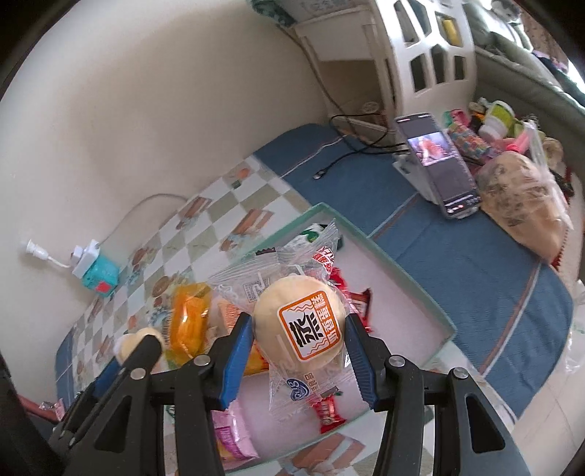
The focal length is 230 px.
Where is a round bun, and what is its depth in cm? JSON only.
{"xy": [285, 291], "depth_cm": 11.1}
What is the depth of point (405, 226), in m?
0.269
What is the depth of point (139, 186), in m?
0.409
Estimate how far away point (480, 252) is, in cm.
21.1
